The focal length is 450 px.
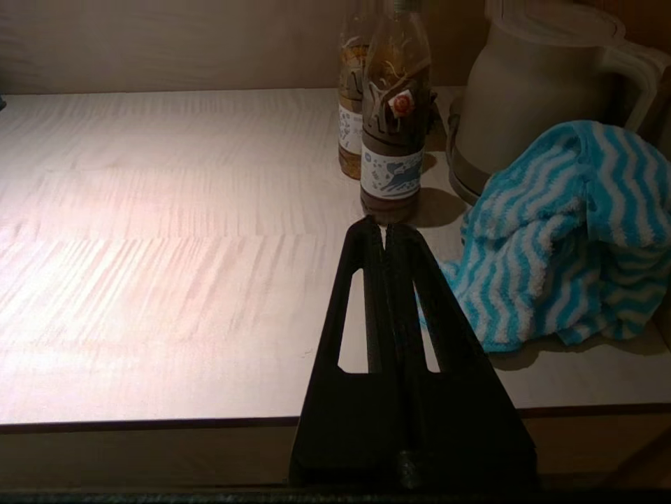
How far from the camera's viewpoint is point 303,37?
66.1cm

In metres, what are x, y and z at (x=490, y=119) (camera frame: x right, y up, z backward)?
(0.156, 0.134, -0.449)

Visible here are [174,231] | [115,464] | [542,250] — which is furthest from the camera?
[174,231]

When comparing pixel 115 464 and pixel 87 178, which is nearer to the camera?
pixel 115 464

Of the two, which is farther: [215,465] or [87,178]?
[87,178]

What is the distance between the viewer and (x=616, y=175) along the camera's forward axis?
310mm

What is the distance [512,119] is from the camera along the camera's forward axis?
431mm

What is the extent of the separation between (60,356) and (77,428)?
0.232 feet

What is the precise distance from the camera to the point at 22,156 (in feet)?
2.019

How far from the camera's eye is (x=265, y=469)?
1.414 ft

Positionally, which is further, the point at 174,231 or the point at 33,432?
the point at 174,231

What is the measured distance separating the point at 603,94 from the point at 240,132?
0.449 meters

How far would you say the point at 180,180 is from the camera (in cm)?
56.8

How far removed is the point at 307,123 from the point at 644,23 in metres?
0.411

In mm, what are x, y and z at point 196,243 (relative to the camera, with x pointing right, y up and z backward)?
(-150, 9, -493)

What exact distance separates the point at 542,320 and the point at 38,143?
0.675 meters

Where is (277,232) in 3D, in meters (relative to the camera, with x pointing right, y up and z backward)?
(-0.063, 0.022, -0.501)

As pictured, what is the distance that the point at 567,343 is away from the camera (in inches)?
14.94

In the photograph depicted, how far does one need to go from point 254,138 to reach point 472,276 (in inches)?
14.78

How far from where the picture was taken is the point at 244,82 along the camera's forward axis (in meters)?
0.713

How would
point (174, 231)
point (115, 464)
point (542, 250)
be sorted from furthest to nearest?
point (174, 231), point (115, 464), point (542, 250)

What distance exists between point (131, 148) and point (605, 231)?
57.7 centimetres

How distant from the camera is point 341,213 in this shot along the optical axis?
51.8 centimetres
